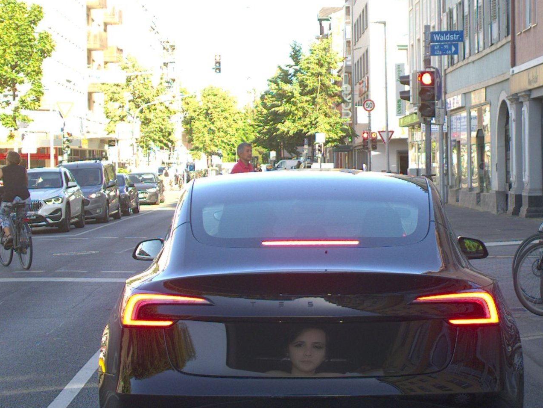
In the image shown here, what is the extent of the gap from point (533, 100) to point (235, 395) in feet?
112

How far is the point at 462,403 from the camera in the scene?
227 inches

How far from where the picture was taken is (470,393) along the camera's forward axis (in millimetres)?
5657

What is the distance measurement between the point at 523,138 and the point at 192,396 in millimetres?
34111

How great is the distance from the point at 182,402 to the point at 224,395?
0.18 metres

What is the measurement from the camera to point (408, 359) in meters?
5.80

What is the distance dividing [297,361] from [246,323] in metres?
0.26

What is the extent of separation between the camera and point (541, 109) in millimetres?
37099

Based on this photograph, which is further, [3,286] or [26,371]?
[3,286]

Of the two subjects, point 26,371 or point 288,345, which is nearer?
point 288,345

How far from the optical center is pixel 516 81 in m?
41.4

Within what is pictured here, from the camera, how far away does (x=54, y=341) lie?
41.4 ft

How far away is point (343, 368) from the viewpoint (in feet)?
18.7

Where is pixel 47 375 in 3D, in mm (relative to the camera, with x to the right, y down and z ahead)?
(-1609, 1220, 10557)

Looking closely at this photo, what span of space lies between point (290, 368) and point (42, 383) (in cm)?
490

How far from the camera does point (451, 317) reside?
5.71 metres

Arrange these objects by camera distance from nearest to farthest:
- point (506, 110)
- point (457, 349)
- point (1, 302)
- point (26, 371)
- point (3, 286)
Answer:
point (457, 349) < point (26, 371) < point (1, 302) < point (3, 286) < point (506, 110)

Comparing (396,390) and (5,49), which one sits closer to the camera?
(396,390)

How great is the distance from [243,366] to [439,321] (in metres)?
0.78

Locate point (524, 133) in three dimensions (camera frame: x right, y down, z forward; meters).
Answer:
(6.77, -1.87, 38.95)

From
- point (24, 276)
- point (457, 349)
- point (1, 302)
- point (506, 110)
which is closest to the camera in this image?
point (457, 349)

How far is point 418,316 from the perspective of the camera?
18.8ft

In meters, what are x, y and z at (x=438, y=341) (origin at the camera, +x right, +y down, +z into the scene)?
(0.65, 0.54, 5.73)
